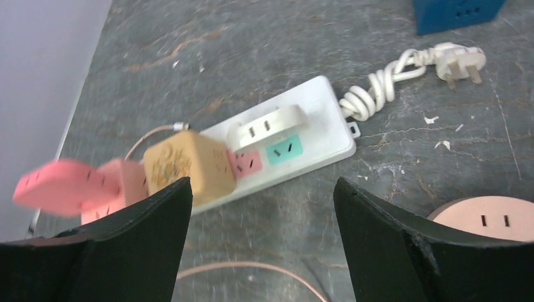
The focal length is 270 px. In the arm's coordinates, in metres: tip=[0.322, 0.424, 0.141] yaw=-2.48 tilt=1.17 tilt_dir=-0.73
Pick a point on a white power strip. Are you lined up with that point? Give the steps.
White power strip: at (321, 145)
Spot straight below the gripper: (315, 198)
Offset right in the image ≈ 0.015 m
Offset up in the image ≈ 0.045 m
Image right, in the arm's axes = (cos(yaw), sin(yaw)) = (cos(-2.48), sin(-2.48)) = (-0.789, -0.614)
Image up, in the arm's axes = (-sin(yaw), cos(yaw)) = (0.614, -0.789)
Move = offset right × image right + offset up × image up = 0.015 × (-0.789, -0.614) + 0.045 × (0.614, -0.789) = (0.016, -0.045) m
Target = tip + move = (0.322, 0.424) + (0.016, -0.045) = (0.338, 0.379) m
Length of the move = √(0.016² + (-0.045)²) = 0.048 m
Lined up (within 0.02 m)? 0.048 ≥ 0.02, so no
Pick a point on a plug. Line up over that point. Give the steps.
Plug: at (460, 60)
Spot straight below the gripper: (315, 198)
Offset right in the image ≈ 0.129 m
Offset up in the image ≈ 0.106 m
Image right, in the arm's axes = (cos(yaw), sin(yaw)) = (cos(-2.48), sin(-2.48)) = (-0.789, -0.614)
Image up, in the arm's axes = (-sin(yaw), cos(yaw)) = (0.614, -0.789)
Move = offset right × image right + offset up × image up = 0.129 × (-0.789, -0.614) + 0.106 × (0.614, -0.789) = (-0.037, -0.163) m
Target = tip + move = (0.322, 0.424) + (-0.037, -0.163) = (0.285, 0.261) m
Length of the move = √((-0.037)² + (-0.163)²) = 0.167 m
Already lined up (within 0.02 m)? 0.167 ≥ 0.02, so no
